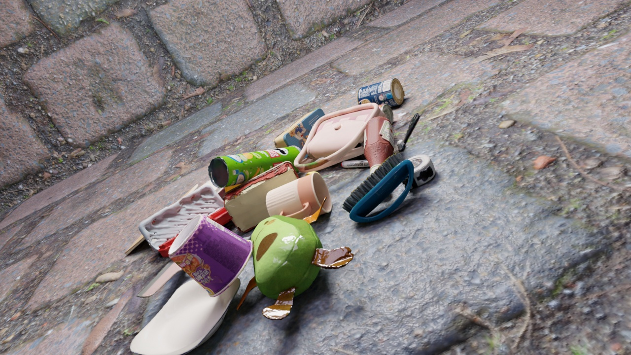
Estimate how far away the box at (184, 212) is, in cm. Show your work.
Opposite edges: (144, 237), (223, 190)
Actual size across the view ≈ 20.9 cm
Size in the image = √((223 - 144)² + (237 - 190)²) = 92 px
Focal length ≈ 450 px
Distance = focal length · actual size / size in the image = 450 · 20.9 / 92 = 102.2 cm
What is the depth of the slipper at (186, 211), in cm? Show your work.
Opposite edges: (145, 238), (223, 189)
Actual size across the view ≈ 23.1 cm
Size in the image = √((223 - 145)² + (238 - 189)²) = 92 px
Distance = focal length · actual size / size in the image = 450 · 23.1 / 92 = 113.0 cm
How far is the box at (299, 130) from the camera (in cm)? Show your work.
Opposite edges: (276, 147), (323, 111)
Actual size across the view ≈ 16.1 cm
Size in the image = √((323 - 276)² + (147 - 111)²) = 59 px
Distance = focal length · actual size / size in the image = 450 · 16.1 / 59 = 122.8 cm
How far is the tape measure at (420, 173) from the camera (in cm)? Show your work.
Opposite edges: (419, 154), (424, 184)
Actual size across the view ≈ 5.5 cm
Size in the image = √((424 - 419)² + (184 - 154)²) = 30 px
Distance = focal length · actual size / size in the image = 450 · 5.5 / 30 = 82.5 cm
